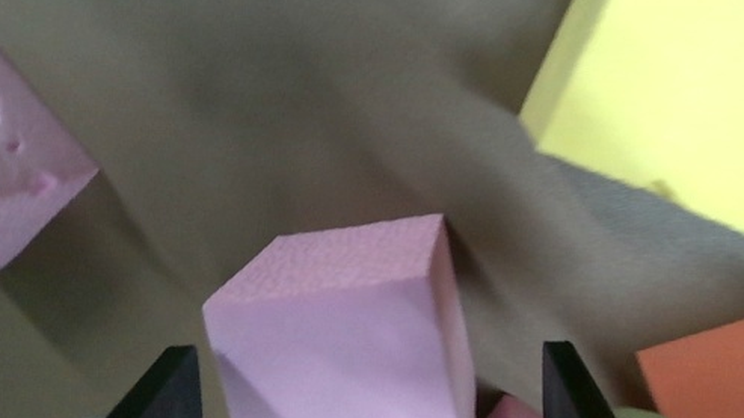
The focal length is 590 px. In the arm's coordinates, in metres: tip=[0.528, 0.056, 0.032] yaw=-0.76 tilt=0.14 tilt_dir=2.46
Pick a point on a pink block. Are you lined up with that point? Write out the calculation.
Pink block: pixel (356, 353)
Spot straight below the gripper: (372, 350)
Offset right in the image: about 0.002 m
Offset up in the image: about 0.013 m
Image right, in the arm's axes = (cos(yaw), sin(yaw)) = (cos(-0.76), sin(-0.76)) = (0.725, -0.689)
Image up, in the arm's axes = (-sin(yaw), cos(yaw)) = (0.689, 0.725)
Move = offset right * image right + offset up * image up = 0.002 * (0.725, -0.689) + 0.013 * (0.689, 0.725) = (0.010, 0.008) m
New position = tip + move = (0.528, 0.056) + (0.010, 0.008) = (0.538, 0.064) m
Distance to move = sqrt(0.010^2 + 0.008^2) = 0.013 m
Lined up (within 0.02 m)? 0.013 < 0.02, so yes
